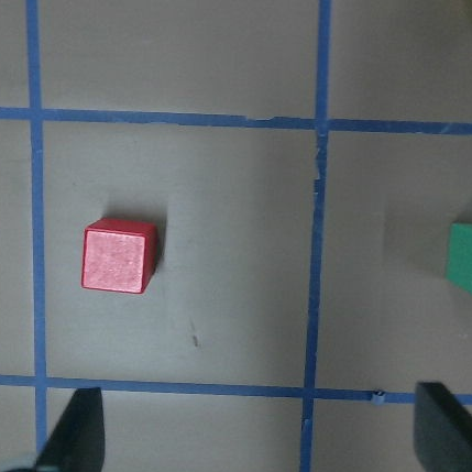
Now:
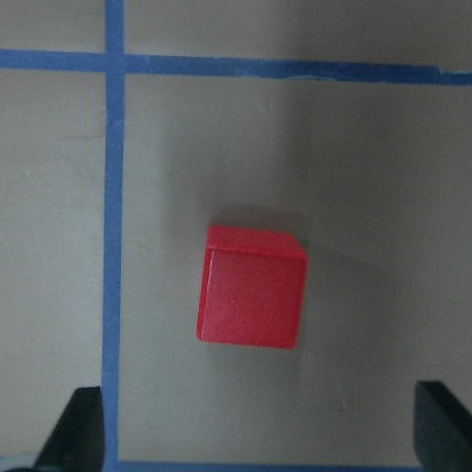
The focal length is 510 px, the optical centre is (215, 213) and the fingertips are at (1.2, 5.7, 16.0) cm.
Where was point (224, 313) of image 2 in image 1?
[98, 270]
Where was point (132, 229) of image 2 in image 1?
[50, 220]
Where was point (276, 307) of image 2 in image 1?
[131, 267]
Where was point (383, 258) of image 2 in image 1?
[213, 238]
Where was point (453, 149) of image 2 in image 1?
[257, 168]
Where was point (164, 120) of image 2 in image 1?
[68, 150]
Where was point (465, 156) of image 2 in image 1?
[266, 173]
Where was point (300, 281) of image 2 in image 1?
[149, 250]
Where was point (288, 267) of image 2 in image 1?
[139, 242]
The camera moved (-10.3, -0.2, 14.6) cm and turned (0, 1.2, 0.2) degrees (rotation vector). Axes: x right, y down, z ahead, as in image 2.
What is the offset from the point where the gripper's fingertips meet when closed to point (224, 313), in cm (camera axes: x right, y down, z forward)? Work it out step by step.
Same point in image 1: (98, 270)
Lens distortion: small
Without the rotation = (98, 270) rotated by (0, -1.2, -0.2) degrees = (87, 271)
Shift in x = 87 - 224 = -137 px
Pixels from centre = 87 - 215 = -128 px
Depth = (focal length · move right - pixels from centre · move ahead) / shift = (510 · (-10.3) - (-128) · 14.6) / (-137) = (-5253 - (-1868.8)) / (-137) = -3384.2 / (-137) = 24.7 cm
Right of the camera = (x - centre x) · depth / focal length = (224 - 215) · 24.7 / 510 = 0.4 cm
Down from the camera = (y - centre y) · depth / focal length = (313 - 213) · 24.7 / 510 = 4.8 cm
Offset = (right, down, depth) - fingertips = (0.4, 4.8, 24.7) - (1.2, 5.7, 16.0) = (-0.8, -0.9, 8.7) cm
Between the fingers? no
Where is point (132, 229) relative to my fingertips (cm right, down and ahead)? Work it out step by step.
Same point in image 1: (50, 220)
Lens distortion: small
Without the rotation = (50, 220) rotated by (0, -1.2, -0.2) degrees = (38, 221)
Shift in x = 38 - 132 = -94 px
Pixels from centre = 38 - 215 = -177 px
Depth = (focal length · move right - pixels from centre · move ahead) / shift = (510 · (-10.3) - (-177) · 14.6) / (-94) = (-5253 - (-2584.2)) / (-94) = -2668.8 / (-94) = 28.4 cm
Right of the camera = (x - centre x) · depth / focal length = (132 - 215) · 28.4 / 510 = -4.6 cm
Down from the camera = (y - centre y) · depth / focal length = (229 - 213) · 28.4 / 510 = 0.9 cm
Offset = (right, down, depth) - fingertips = (-4.6, 0.9, 28.4) - (1.2, 5.7, 16.0) = (-5.8, -4.8, 12.4) cm
Between the fingers? no
